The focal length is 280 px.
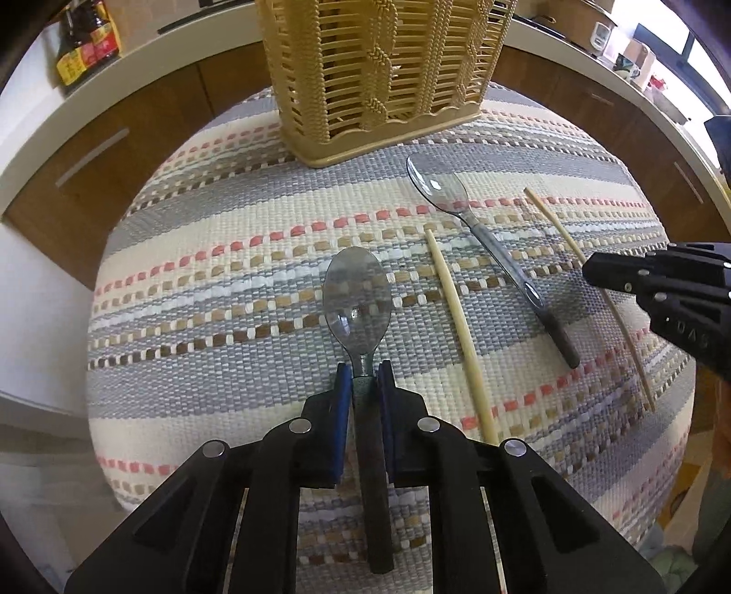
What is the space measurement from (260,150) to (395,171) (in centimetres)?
11.0

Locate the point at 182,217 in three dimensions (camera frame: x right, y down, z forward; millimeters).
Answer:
(-133, -62, 167)

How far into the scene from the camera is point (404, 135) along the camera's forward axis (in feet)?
0.63

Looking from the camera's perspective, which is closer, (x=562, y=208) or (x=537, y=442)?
(x=537, y=442)

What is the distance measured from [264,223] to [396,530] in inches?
7.49

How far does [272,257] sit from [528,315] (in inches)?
6.10

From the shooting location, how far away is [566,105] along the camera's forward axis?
387mm

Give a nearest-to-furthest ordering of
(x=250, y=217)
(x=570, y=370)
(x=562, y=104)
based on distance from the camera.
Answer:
(x=570, y=370) → (x=250, y=217) → (x=562, y=104)

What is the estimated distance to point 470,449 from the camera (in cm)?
6.6

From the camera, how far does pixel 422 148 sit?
19.3cm

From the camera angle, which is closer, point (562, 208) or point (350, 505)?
point (350, 505)

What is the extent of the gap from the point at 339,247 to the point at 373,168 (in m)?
0.07

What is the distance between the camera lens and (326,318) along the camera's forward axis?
141 mm

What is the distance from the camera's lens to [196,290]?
14.8 cm

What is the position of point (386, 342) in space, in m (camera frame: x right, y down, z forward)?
(0.011, 0.020, 0.140)

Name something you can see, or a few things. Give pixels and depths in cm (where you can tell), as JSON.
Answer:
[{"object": "striped woven mat", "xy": [228, 255], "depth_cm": 15.6}, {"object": "tan slatted utensil basket", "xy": [378, 73], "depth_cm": 13.0}, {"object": "clear spoon", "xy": [357, 297]}]

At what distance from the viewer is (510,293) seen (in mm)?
152

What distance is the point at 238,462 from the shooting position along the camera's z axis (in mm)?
63
